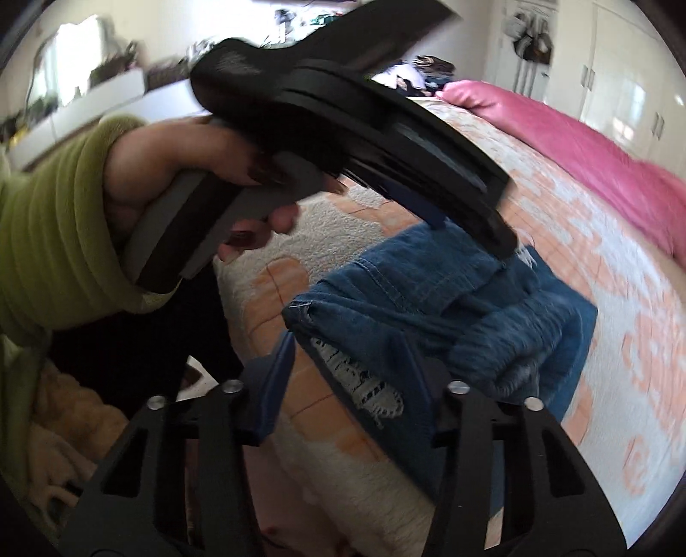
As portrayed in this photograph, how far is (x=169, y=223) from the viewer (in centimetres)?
9.8

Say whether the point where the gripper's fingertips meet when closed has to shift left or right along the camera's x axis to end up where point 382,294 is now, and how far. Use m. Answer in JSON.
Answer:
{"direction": "right", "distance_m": 0.022}

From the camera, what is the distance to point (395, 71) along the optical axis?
139.9 centimetres

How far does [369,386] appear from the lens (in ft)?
0.44

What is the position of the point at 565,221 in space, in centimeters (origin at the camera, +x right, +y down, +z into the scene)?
(36.7, -8.6, 31.2)

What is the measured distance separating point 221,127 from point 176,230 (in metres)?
0.05

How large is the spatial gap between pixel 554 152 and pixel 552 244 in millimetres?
589

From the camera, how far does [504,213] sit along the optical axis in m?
0.30

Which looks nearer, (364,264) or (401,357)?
(401,357)

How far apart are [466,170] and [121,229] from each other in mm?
149

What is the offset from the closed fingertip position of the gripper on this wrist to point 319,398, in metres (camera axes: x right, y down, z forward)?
(-0.017, 0.046, 0.030)

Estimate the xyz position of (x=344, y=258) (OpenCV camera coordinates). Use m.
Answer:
(0.002, -0.013, 0.226)

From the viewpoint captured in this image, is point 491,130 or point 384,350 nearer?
point 384,350

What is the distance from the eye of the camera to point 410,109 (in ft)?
0.21

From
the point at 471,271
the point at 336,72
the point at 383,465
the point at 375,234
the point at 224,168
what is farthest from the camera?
the point at 375,234

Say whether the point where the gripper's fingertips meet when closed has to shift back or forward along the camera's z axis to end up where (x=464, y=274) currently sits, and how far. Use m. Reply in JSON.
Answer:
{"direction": "forward", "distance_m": 0.026}

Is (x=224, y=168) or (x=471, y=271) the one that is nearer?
(x=224, y=168)

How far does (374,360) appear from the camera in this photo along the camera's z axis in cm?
12.2

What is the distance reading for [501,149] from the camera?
49.7 centimetres

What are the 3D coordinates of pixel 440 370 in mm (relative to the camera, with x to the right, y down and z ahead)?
(35, 35, 86)

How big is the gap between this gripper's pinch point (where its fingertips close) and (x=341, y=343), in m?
0.002

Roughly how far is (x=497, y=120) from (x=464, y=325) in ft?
3.01

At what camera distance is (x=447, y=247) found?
0.17 meters

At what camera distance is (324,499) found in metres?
0.13

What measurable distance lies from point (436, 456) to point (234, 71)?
7.57 inches

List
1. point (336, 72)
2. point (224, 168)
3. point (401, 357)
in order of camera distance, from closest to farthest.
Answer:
point (336, 72) < point (224, 168) < point (401, 357)

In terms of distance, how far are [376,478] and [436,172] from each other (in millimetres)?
164
